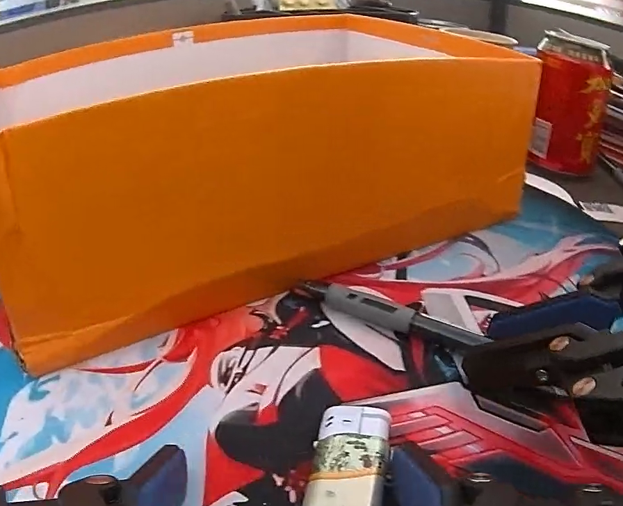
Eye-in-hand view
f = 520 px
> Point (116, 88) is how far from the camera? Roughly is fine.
33 centimetres
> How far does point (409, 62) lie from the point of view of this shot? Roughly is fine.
21 centimetres
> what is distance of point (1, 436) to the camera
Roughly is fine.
16 centimetres
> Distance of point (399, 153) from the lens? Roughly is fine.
23 centimetres
